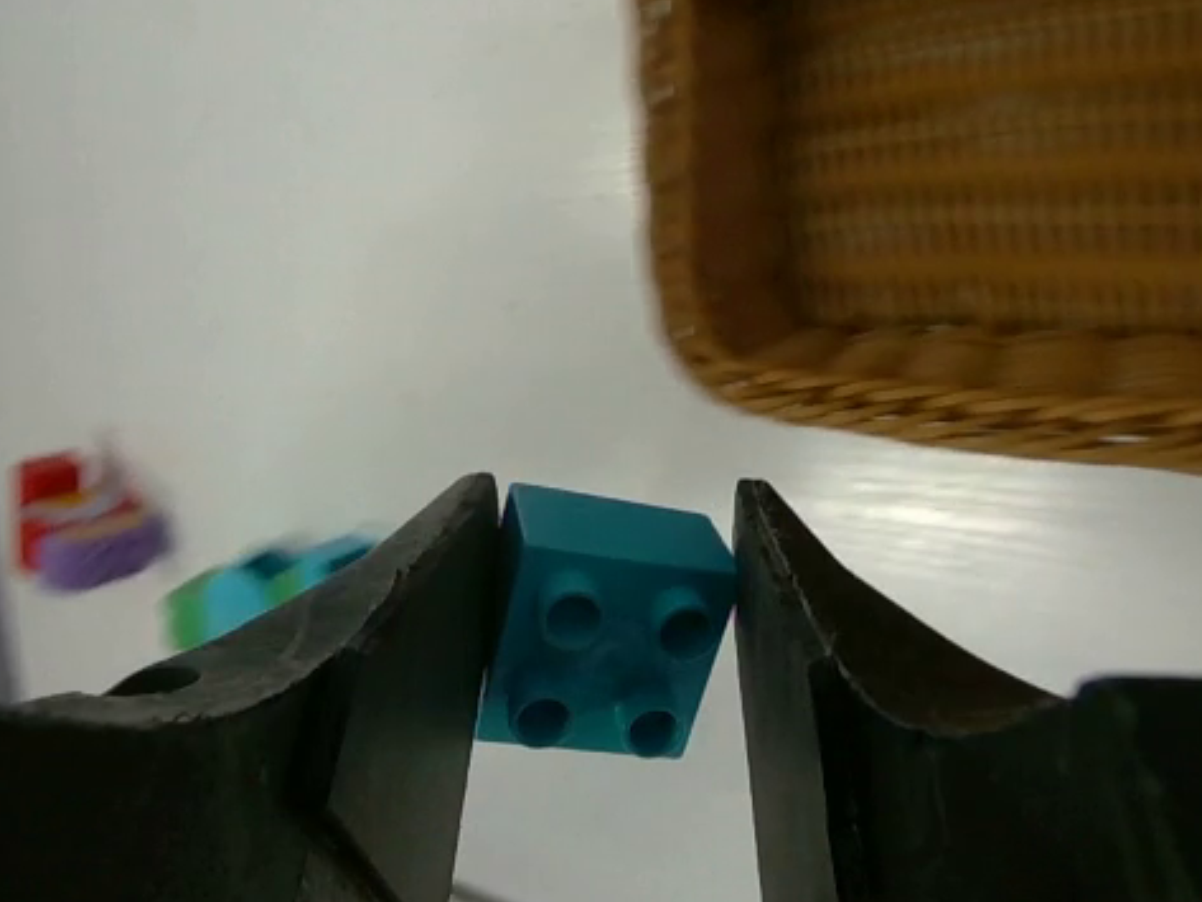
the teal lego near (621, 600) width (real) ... 2.9 cm
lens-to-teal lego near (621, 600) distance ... 13.0 cm
